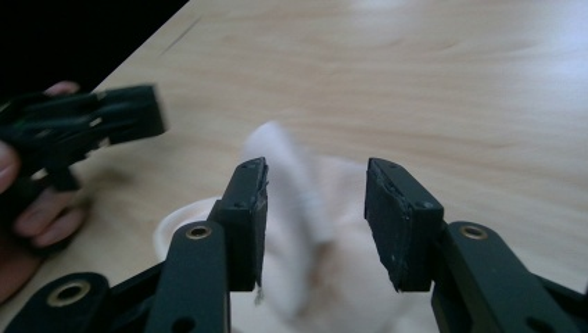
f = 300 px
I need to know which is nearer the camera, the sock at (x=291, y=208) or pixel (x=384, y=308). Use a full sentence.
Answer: Measured from the camera, the closer of the sock at (x=291, y=208) and pixel (x=384, y=308) is pixel (x=384, y=308).
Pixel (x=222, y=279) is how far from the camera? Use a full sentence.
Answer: Pixel (x=222, y=279) lies at roughly 2.2 inches from the camera.
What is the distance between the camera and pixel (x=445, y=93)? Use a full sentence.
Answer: The camera sees pixel (x=445, y=93) at a depth of 8.1 inches.
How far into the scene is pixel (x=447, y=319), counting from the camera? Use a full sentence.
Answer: The estimated depth of pixel (x=447, y=319) from the camera is 2.5 inches.
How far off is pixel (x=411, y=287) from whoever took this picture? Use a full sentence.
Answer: The camera is separated from pixel (x=411, y=287) by 3.1 inches.
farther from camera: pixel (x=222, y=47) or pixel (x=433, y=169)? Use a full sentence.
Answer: Between pixel (x=222, y=47) and pixel (x=433, y=169), the greater distance from the camera belongs to pixel (x=222, y=47).
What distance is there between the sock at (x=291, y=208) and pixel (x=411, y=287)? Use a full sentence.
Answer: In the real scene, the sock at (x=291, y=208) and pixel (x=411, y=287) are separated by 4.4 inches, point to point.
